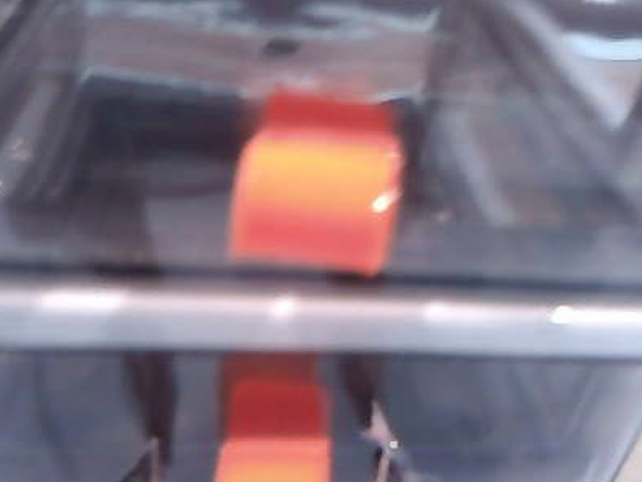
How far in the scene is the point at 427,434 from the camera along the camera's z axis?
0.397 feet

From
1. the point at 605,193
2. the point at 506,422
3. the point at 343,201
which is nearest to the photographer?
the point at 343,201

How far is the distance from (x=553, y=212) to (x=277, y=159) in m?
0.042

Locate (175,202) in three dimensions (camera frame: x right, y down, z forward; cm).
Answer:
(-1.8, -0.5, 9.2)

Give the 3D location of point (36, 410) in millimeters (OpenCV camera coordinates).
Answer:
(-41, 24, 110)

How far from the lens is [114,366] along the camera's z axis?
0.107 meters

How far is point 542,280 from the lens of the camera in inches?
4.09

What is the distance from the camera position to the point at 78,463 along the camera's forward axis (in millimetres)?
117

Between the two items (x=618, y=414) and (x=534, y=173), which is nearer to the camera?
(x=534, y=173)

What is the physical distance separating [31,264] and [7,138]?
0.057 ft

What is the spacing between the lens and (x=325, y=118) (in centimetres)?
8.3

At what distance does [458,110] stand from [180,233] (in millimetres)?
38

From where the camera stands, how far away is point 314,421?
115 mm

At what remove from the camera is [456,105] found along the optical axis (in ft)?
0.287

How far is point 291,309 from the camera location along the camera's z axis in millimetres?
100

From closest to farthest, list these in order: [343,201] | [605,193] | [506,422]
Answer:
[343,201], [605,193], [506,422]

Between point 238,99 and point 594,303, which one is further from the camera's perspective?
point 594,303

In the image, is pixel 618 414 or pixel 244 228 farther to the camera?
pixel 618 414

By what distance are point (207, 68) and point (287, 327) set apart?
0.037 meters

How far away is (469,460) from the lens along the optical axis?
12.5 centimetres

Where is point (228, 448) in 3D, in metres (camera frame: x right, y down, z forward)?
(-0.014, 0.031, 0.112)

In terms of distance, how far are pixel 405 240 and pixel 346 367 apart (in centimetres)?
2.5

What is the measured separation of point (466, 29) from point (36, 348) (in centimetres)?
6.9
